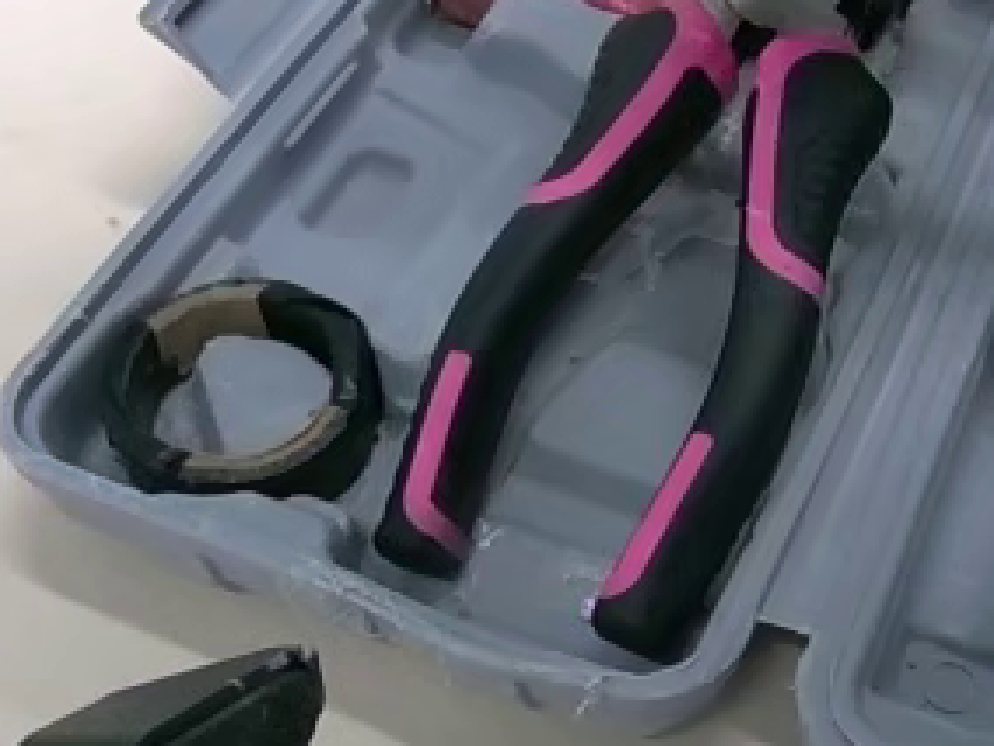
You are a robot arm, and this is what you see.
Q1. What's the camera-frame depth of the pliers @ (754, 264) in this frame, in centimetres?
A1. 20.7 cm

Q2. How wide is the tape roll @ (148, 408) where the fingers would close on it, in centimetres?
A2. 4.3 cm

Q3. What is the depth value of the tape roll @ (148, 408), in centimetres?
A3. 21.3 cm

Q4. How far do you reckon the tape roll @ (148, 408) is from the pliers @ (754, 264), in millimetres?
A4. 96 mm

